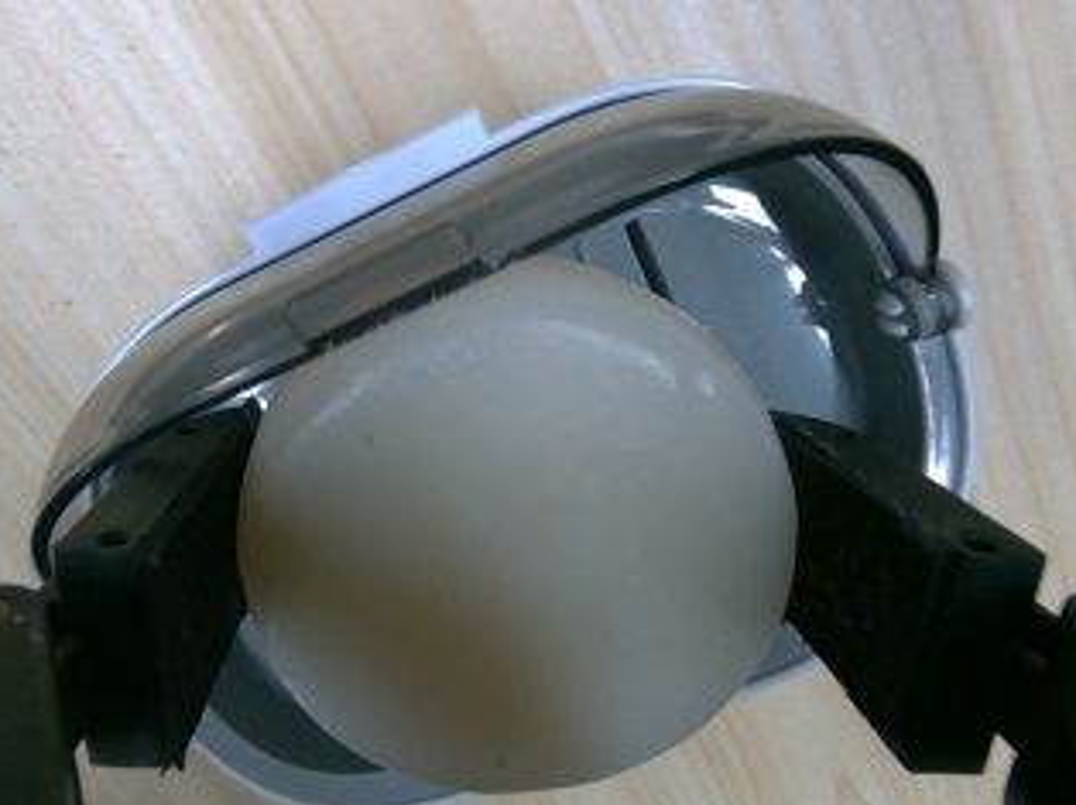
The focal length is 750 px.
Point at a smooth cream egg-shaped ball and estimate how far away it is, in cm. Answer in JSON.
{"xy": [519, 515], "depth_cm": 7.8}
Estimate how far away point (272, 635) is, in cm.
8.6
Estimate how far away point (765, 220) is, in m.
0.120
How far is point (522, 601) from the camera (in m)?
0.081
